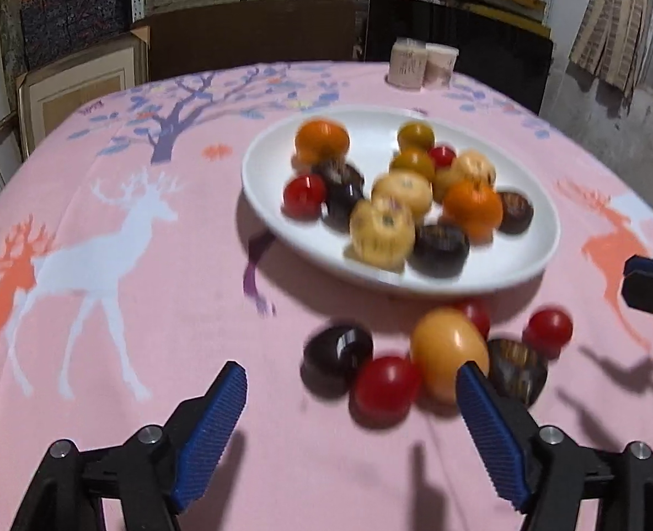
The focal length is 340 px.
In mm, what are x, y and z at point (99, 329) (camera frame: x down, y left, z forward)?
(37, 140, 171)

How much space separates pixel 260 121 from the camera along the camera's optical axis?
0.392 m

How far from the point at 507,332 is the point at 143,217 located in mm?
283

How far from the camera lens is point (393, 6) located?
3.403 ft

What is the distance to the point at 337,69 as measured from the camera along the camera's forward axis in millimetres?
599

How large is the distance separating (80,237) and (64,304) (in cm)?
7.3

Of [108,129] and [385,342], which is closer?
[385,342]

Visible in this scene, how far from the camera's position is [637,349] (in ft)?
0.570

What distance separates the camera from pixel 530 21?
112.9cm

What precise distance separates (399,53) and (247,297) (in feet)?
1.733

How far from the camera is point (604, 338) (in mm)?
184

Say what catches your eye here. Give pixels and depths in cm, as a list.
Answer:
- white plate (532, 270): 17.8 cm
- red tomato (386, 387): 13.7 cm
- yellow-orange fruit (448, 351): 14.0 cm
- dark fruit (337, 353): 15.0 cm
- pink tablecloth (135, 336): 17.1 cm

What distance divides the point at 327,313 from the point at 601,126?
5.743 ft

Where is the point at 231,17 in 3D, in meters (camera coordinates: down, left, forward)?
(-0.968, 0.386, 1.029)

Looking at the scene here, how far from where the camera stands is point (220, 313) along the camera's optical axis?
0.190 meters

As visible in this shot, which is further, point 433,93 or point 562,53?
point 562,53

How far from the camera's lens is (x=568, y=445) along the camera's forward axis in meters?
0.059

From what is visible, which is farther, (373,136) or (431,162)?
(373,136)
